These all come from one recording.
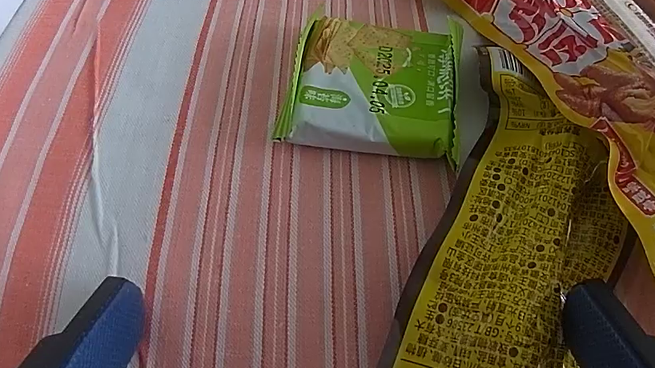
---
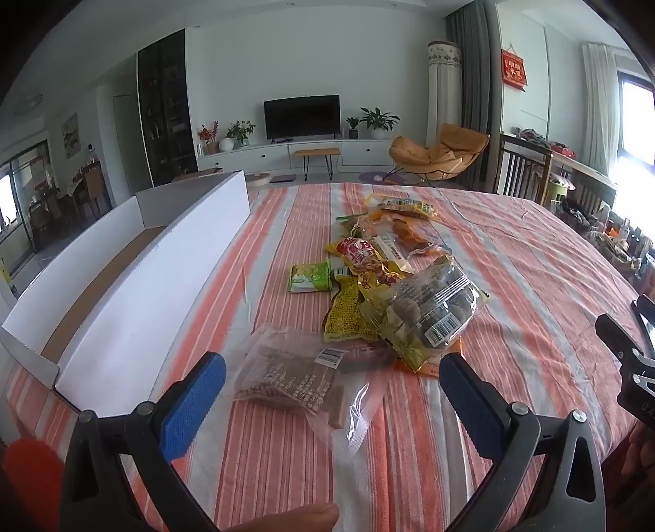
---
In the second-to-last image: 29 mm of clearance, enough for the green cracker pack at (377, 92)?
no

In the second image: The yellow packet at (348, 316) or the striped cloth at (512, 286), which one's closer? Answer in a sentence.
The yellow packet is nearer the lens.

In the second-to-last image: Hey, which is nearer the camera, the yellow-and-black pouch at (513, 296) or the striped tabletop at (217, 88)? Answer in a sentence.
It's the yellow-and-black pouch.

